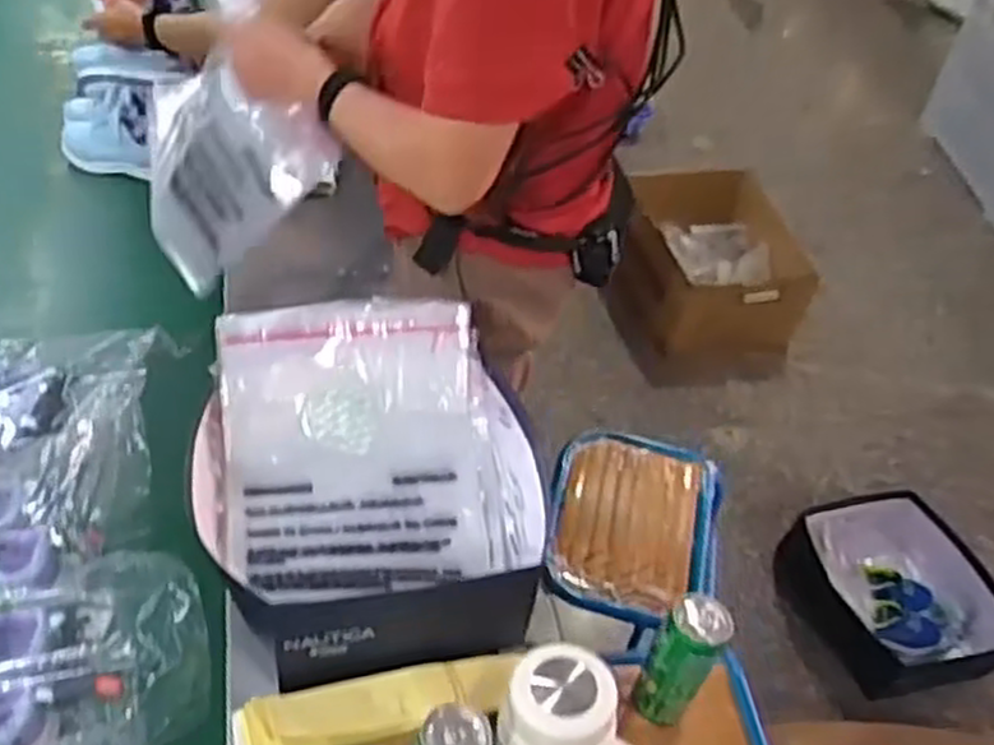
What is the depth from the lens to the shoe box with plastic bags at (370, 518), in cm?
97.2
